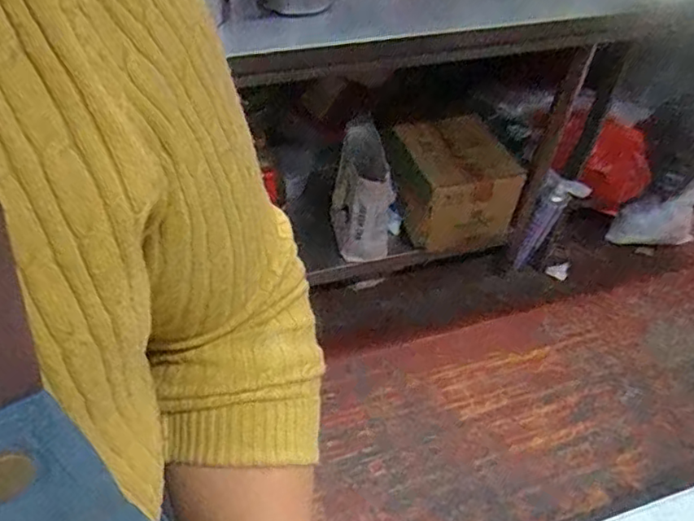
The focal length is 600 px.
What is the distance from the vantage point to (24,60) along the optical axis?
0.149 m

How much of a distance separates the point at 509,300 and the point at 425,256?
14.53 inches

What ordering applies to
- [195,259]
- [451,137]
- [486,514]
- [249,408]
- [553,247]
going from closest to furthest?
[195,259] < [249,408] < [486,514] < [451,137] < [553,247]

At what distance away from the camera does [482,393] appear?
1.458 m

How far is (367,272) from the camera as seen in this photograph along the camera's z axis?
1.587 m

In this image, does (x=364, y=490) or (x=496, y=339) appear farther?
(x=496, y=339)

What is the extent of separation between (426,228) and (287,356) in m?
1.133

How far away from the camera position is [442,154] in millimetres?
1454

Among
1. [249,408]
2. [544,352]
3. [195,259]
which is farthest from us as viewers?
[544,352]

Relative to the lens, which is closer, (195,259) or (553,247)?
(195,259)

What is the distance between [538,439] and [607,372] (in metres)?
0.283

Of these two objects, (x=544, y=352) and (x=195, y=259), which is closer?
(x=195, y=259)

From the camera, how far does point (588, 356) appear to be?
5.136 ft

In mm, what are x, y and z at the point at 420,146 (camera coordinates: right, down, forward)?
(177, -275, 1463)

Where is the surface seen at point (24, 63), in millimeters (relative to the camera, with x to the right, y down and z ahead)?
(-81, -49, 149)

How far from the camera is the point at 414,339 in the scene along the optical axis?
1.565m

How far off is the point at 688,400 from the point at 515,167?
0.697m

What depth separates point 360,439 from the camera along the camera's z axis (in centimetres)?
136.4

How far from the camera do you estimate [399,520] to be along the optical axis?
49.69 inches

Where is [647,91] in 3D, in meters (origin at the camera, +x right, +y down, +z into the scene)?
(0.621, -0.349, 1.259)

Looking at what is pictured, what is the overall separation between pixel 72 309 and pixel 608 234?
196.2 centimetres

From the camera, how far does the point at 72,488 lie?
17.6 cm

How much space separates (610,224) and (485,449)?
0.858m
